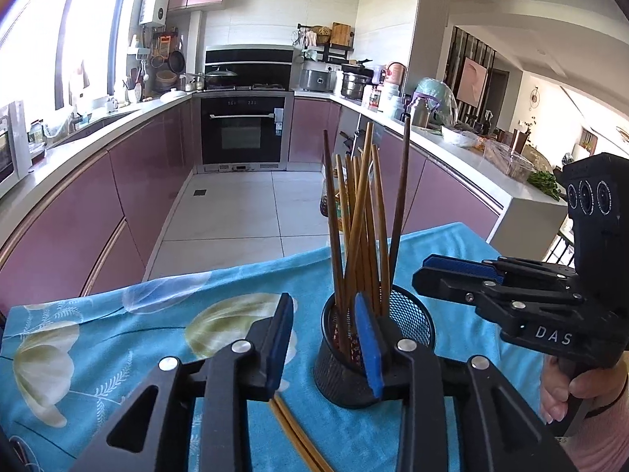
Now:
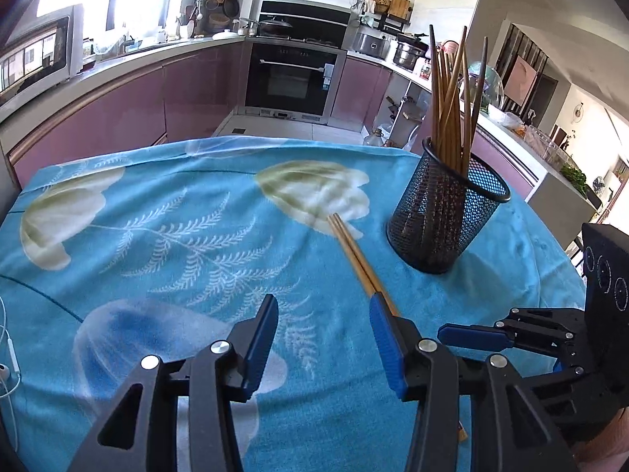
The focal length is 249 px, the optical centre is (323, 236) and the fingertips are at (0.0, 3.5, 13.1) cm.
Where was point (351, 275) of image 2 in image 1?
[279, 430]
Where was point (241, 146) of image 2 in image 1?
[169, 294]
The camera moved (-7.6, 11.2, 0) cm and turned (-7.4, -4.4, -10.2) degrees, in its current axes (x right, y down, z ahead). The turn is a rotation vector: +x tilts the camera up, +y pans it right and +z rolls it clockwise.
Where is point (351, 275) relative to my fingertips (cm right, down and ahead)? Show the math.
Match in image 1: (279, 430)
Lens distortion: too large to triangulate
Estimated depth ≈ 19.6 cm
Right of the camera = (x - centre x) × depth / focal length = (351 - 323) × 19.6 / 249 = 2.2 cm
Down from the camera = (y - centre y) × depth / focal length = (275 - 236) × 19.6 / 249 = 3.1 cm
Offset = (right, down, depth) - fingertips = (2.2, 3.1, 19.6) - (0.0, 3.5, 13.1) = (2.2, -0.4, 6.5) cm
If I closed now, would that point be between the fingertips? no
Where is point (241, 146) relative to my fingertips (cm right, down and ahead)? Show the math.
Match in image 1: (169, 294)
Lens distortion: too large to triangulate
Estimated depth ≈ 27.5 cm
Right of the camera ≈ -9.9 cm
Down from the camera ≈ -10.8 cm
Offset = (right, down, depth) - fingertips = (-9.9, -10.8, 27.5) - (0.0, 3.5, 13.1) = (-9.9, -14.3, 14.4) cm
If I closed now, would that point be between the fingertips? no
